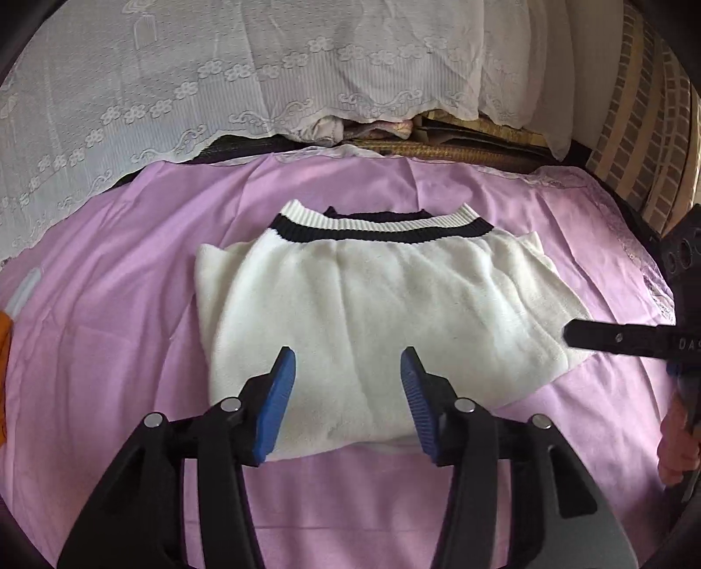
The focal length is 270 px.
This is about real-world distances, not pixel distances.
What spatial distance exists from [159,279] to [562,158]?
100.9 cm

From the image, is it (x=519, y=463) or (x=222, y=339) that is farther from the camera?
(x=222, y=339)

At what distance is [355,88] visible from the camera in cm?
42.3

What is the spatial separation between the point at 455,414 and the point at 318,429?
4.18 inches

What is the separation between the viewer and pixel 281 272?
9.21 inches

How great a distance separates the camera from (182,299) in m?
0.221

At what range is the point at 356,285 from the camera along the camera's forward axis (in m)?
0.224

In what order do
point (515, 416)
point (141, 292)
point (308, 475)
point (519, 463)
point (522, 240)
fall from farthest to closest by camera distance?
point (522, 240)
point (141, 292)
point (515, 416)
point (308, 475)
point (519, 463)

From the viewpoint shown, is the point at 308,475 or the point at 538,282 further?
the point at 538,282

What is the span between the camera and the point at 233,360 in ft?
0.530

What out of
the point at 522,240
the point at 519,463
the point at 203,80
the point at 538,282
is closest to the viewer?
the point at 519,463

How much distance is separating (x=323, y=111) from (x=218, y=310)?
1.510ft

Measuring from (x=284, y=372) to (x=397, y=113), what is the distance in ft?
1.816

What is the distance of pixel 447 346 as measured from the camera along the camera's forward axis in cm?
18.4

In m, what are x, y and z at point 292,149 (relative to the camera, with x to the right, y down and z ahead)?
(-0.118, -0.298, 0.513)

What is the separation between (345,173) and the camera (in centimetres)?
38.2

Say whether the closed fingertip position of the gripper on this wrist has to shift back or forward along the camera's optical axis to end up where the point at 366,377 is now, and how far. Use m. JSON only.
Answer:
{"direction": "forward", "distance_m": 0.041}

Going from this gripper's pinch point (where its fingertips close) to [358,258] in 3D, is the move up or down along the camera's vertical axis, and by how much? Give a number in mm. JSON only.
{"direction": "up", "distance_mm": 61}

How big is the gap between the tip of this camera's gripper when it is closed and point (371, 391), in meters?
0.048

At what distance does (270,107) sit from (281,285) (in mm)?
432

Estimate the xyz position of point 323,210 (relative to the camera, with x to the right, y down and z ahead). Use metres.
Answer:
(-0.032, -0.102, 0.342)

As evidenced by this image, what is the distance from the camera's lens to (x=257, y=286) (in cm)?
22.3

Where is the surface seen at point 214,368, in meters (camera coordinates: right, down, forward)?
(-0.086, 0.051, 0.154)

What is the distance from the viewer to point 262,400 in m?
0.080

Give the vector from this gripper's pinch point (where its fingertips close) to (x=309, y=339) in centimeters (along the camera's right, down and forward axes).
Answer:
(-2.8, 0.2, 6.0)

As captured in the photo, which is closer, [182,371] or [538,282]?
[182,371]

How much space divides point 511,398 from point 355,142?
543 mm
